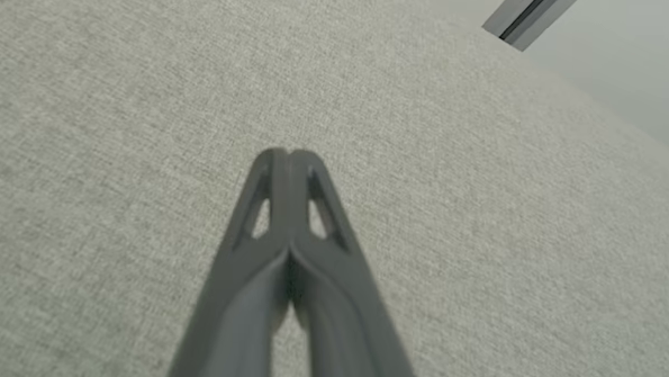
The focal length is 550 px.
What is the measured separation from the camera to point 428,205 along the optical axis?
0.745 ft

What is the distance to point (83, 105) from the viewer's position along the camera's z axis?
17.1 cm

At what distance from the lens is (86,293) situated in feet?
0.46

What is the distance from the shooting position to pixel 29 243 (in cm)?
14.0

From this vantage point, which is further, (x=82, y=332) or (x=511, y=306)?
(x=511, y=306)

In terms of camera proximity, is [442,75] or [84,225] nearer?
[84,225]

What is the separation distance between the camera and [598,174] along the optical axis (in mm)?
323

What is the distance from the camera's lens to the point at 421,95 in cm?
27.8

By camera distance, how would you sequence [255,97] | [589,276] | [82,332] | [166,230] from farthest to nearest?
[589,276]
[255,97]
[166,230]
[82,332]

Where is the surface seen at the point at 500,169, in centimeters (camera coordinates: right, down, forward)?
(8.0, -1.0, 27.2)

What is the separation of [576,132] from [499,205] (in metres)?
0.13

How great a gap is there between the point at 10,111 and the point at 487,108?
0.24 m

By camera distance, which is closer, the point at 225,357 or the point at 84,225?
the point at 225,357

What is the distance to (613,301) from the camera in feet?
0.83

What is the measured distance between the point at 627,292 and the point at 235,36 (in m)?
0.21

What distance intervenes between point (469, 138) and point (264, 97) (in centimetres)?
11.1

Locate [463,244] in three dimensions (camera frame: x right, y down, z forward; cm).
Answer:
(5.1, 2.2, 22.4)

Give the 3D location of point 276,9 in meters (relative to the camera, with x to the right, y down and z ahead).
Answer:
(-0.029, -0.087, 0.260)

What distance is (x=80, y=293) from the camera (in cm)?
14.0

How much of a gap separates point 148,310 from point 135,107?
0.231ft

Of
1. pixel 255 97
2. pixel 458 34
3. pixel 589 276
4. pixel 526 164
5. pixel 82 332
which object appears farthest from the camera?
pixel 458 34

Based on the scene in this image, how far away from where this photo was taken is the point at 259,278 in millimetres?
75
